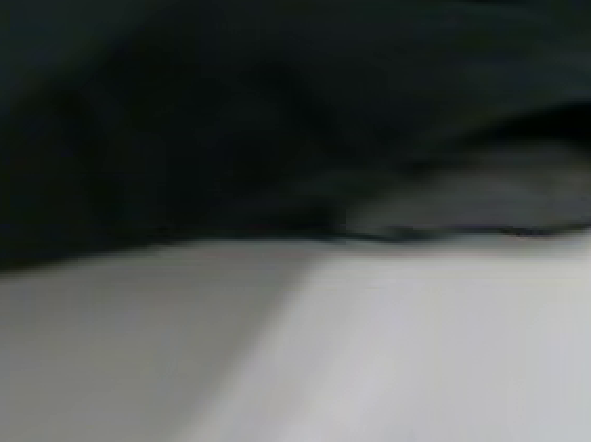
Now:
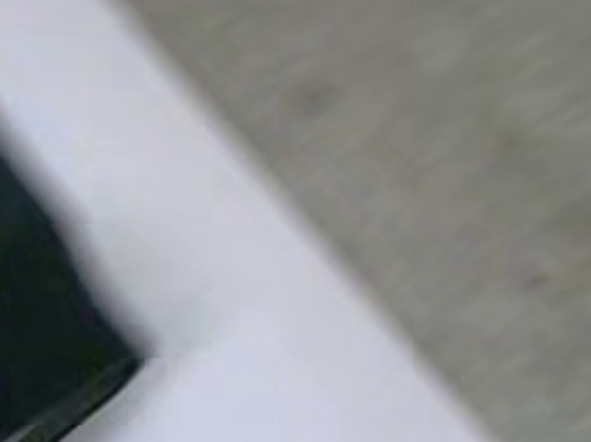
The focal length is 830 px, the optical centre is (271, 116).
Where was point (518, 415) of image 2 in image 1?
out of view
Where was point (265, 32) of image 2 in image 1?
out of view
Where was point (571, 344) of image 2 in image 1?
out of view
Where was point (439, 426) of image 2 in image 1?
out of view
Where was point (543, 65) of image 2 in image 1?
out of view
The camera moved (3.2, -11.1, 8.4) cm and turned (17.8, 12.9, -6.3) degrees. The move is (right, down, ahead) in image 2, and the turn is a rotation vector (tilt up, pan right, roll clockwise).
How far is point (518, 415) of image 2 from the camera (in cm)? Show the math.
Same point in image 1: out of view, so can't triangulate
Depth ≈ 59.9 cm
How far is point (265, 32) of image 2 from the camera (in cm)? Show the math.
Same point in image 1: out of view, so can't triangulate
Depth ≈ 61.3 cm
